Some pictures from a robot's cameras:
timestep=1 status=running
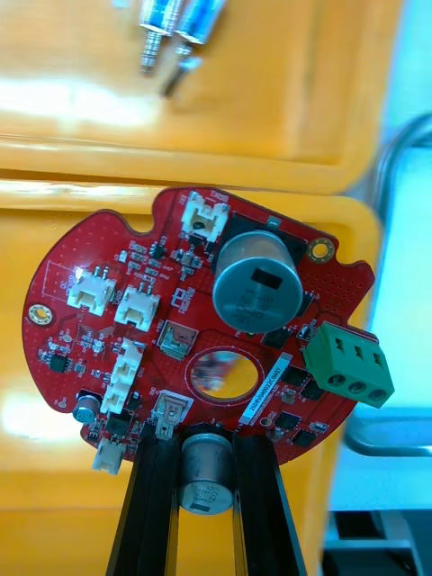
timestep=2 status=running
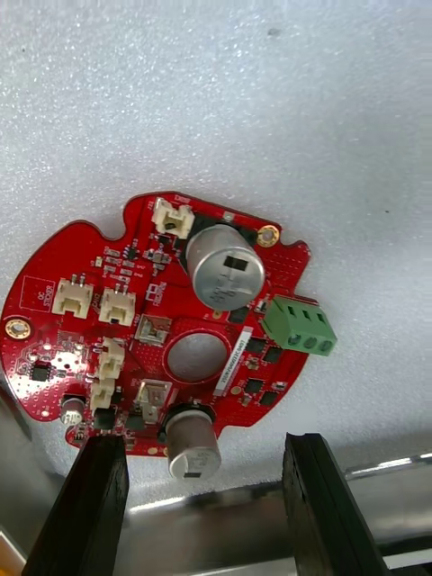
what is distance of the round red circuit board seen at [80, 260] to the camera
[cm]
8.6 cm
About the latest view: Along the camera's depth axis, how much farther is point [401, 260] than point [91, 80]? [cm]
2.4 cm
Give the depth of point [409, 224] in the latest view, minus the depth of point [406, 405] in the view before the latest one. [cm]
-20.0 cm
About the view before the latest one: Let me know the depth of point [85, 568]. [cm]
27.6 cm
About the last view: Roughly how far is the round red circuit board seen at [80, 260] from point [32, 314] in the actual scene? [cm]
2.0 cm
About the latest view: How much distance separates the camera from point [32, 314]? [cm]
9.0 cm
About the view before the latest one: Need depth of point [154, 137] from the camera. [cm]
23.4 cm
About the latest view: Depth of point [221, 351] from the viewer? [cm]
10.9 cm
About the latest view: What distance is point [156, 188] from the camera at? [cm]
9.2 cm
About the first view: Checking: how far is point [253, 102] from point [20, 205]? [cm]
15.8 cm
